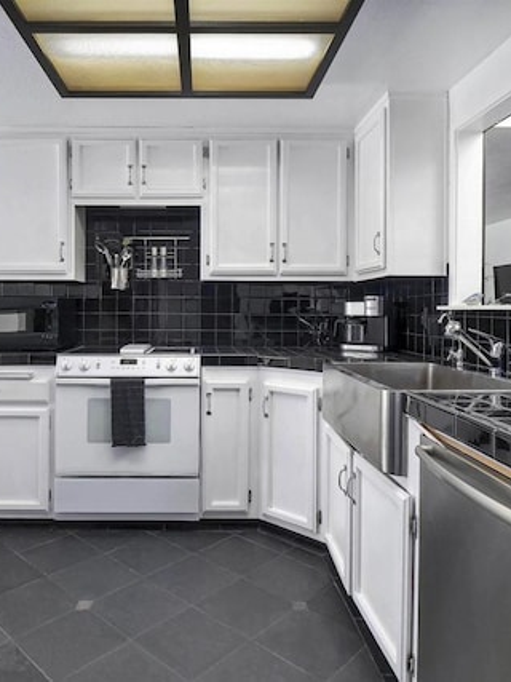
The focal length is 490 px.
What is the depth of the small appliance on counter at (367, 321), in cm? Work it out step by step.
Endpoints: (366, 295), (366, 354)
Actual size: about 32.1 cm
Size in pixels = 354 - 295 = 59 px
Distance from the camera = focal length * actual size / size in pixels = 490 * 32.1 / 59 = 266.6 cm
